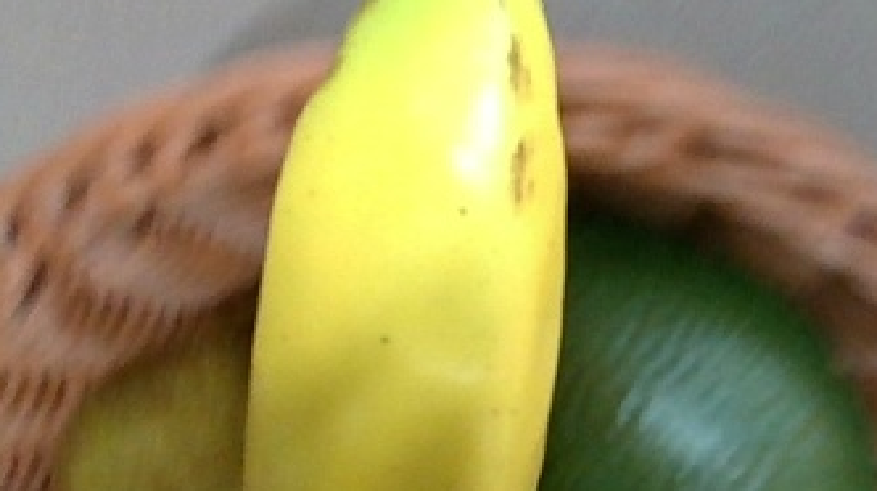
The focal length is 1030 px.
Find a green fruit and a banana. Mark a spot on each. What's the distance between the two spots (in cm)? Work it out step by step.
Green fruit: pixel (711, 479), depth ≈ 15.6 cm
Banana: pixel (405, 339), depth ≈ 11.5 cm
Difference in the image plane ≈ 5.1 cm
Depth difference = 15.6 − 11.5 = 4.1 cm
Distance = √(difference in the image plane² + depth difference²) = √(5.1² + 4.1²) = 6.5 cm
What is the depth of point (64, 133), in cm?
22.0
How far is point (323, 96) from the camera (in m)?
0.12
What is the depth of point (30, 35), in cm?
21.6
